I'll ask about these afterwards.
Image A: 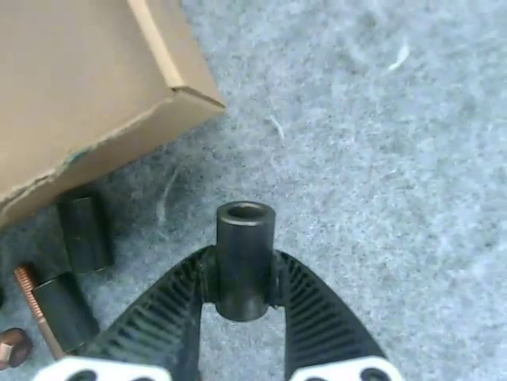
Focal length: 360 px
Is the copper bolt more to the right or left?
left

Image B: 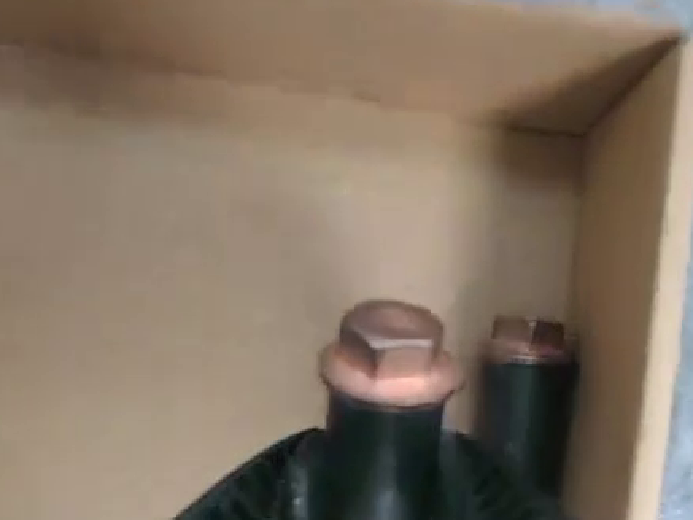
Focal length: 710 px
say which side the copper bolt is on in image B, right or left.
right

